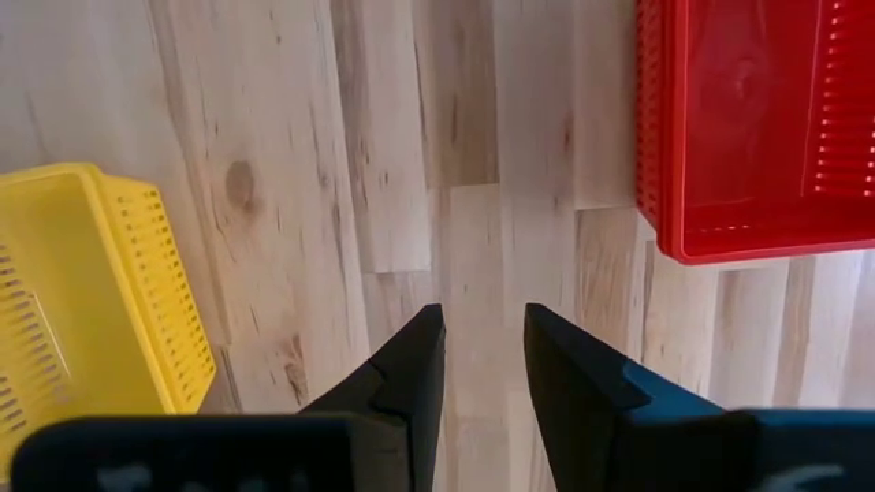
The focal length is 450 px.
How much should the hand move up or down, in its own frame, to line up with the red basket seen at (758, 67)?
Move the gripper 6.3 centimetres up.
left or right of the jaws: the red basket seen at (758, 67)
Pretty sure it's right.
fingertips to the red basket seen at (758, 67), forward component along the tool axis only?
Approximately 16.8 centimetres.
